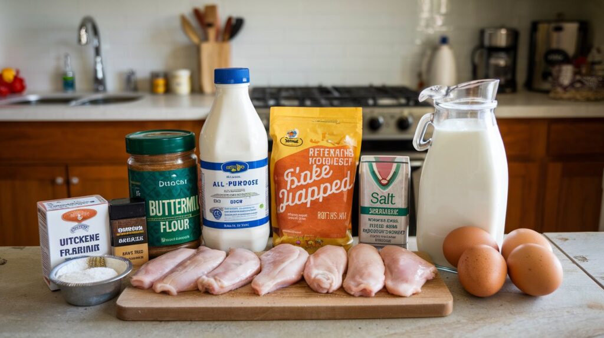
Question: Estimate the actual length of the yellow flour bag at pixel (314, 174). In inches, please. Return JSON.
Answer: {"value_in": 6.9}

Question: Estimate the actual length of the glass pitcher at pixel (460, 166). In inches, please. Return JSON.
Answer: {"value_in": 8.5}

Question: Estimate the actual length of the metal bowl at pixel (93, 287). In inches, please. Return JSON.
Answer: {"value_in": 3.2}

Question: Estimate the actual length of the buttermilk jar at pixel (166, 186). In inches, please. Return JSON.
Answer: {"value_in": 5.5}

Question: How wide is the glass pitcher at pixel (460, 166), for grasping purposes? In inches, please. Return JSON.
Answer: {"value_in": 3.7}

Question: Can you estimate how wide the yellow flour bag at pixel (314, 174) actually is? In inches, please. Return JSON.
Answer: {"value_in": 4.0}

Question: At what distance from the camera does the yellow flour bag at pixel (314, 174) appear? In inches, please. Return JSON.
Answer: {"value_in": 40.9}

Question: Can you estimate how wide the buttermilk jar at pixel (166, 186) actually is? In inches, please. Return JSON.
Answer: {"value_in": 3.1}

